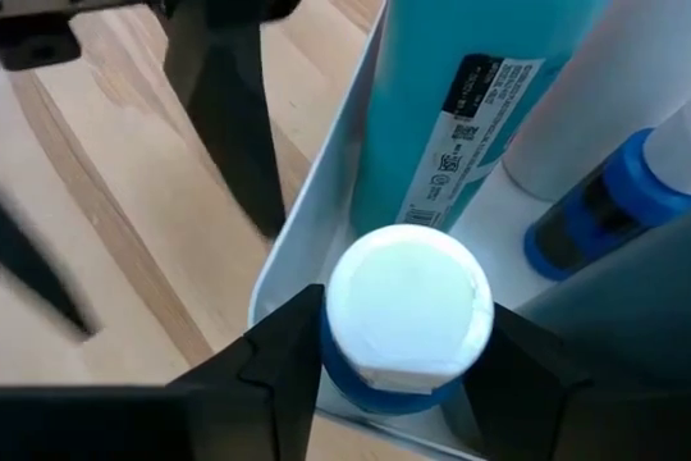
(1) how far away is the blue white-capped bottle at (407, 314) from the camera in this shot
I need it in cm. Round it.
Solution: 7 cm
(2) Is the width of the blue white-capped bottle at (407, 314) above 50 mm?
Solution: no
